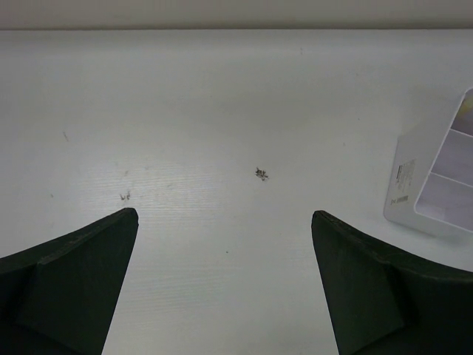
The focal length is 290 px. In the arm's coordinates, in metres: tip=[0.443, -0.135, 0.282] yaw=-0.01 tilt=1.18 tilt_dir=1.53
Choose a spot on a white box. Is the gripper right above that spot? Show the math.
White box: at (429, 200)
Going straight down, the gripper lands at: (213, 250)
Error right in the image ≈ 0.315 m
Error up in the image ≈ 0.074 m
Image right, in the arm's axes = (cos(yaw), sin(yaw)) = (cos(-0.01), sin(-0.01)) = (1.000, -0.010)
Image up, in the arm's axes = (-sin(yaw), cos(yaw)) = (0.010, 1.000)
Move = error right * image right + error up * image up = 0.315 * (1.000, -0.010) + 0.074 * (0.010, 1.000) = (0.316, 0.071) m
Goal = tip + move = (0.443, -0.135) + (0.316, 0.071) = (0.759, -0.064) m
Distance to move = sqrt(0.316^2 + 0.071^2) = 0.324 m
Lined up (within 0.02 m)? 0.324 >= 0.02, so no
